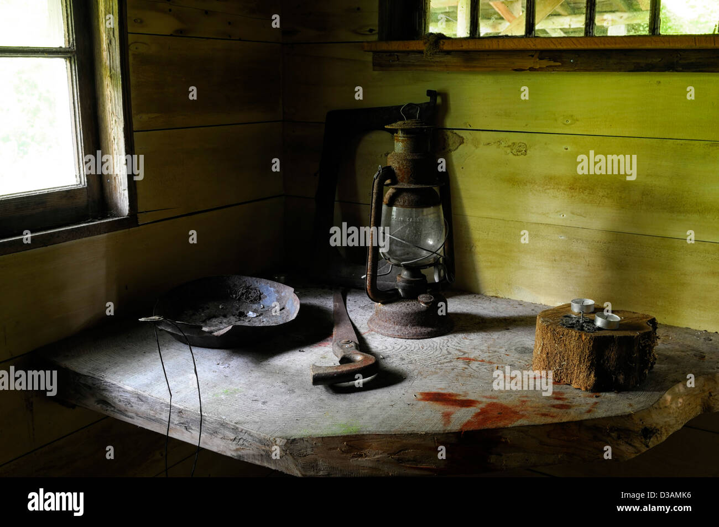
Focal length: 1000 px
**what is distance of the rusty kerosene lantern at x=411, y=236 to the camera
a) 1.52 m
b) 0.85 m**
a

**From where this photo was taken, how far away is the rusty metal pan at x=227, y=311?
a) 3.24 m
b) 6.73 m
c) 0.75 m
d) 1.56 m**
d

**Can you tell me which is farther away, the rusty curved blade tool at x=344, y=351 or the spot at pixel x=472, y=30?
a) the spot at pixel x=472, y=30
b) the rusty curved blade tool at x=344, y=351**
a

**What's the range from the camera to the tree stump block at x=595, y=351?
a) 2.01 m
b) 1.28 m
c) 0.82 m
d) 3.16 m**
b

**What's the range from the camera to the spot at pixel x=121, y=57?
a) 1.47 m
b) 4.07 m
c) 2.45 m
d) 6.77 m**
a

